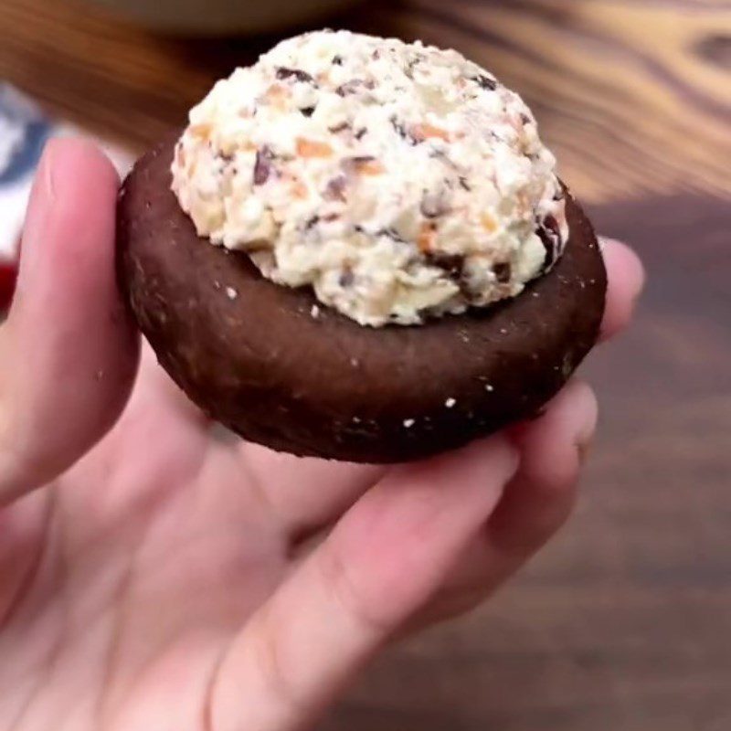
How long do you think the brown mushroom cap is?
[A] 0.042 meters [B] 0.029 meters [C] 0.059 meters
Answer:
C
